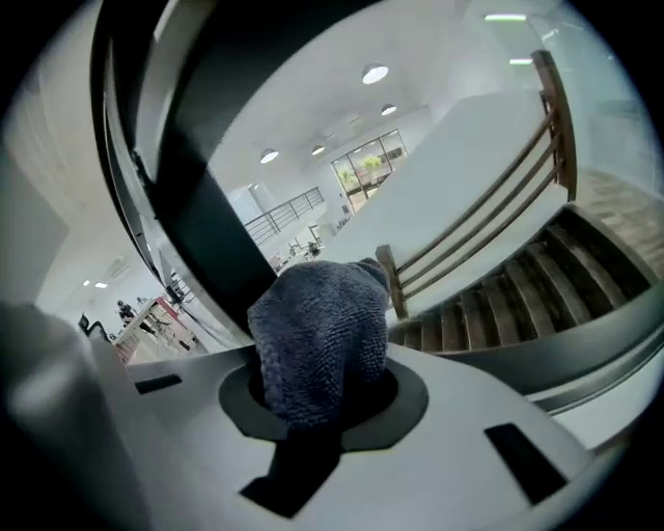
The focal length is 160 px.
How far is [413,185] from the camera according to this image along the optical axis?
1.167m

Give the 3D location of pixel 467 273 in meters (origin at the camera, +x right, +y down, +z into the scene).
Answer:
(1.388, 0.112, 1.303)

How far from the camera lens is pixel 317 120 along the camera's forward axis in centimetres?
378.4

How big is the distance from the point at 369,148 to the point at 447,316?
6656 mm

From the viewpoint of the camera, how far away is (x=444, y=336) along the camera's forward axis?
1.227m

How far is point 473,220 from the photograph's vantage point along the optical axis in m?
1.056

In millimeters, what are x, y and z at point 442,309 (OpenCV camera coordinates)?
(1264, 539, 1526)

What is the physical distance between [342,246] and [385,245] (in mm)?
510

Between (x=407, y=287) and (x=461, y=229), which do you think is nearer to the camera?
(x=461, y=229)

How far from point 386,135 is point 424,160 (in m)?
5.809

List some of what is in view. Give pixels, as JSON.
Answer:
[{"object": "bunched blue-grey cloth", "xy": [322, 323]}]

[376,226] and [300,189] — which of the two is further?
[300,189]

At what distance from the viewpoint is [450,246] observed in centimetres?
127.5

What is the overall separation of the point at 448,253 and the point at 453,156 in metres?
0.876

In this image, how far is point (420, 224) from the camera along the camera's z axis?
132.2cm

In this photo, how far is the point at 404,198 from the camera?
1267 mm

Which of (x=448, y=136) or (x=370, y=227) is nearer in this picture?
(x=448, y=136)

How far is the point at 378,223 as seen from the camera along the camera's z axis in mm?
1519
